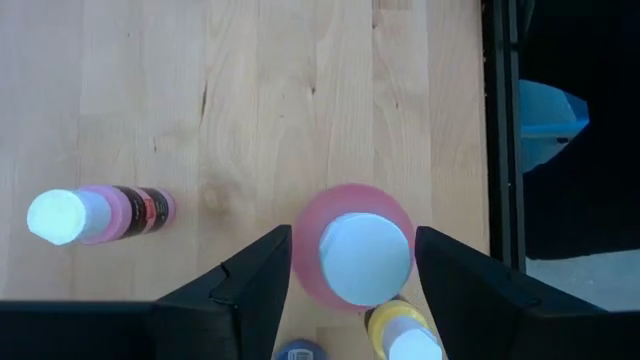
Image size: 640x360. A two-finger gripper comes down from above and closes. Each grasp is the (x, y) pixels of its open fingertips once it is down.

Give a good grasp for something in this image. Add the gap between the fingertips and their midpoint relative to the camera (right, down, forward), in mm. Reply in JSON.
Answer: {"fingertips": [[102, 168], [103, 261]], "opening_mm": 53, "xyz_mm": [-125, 18, 182]}

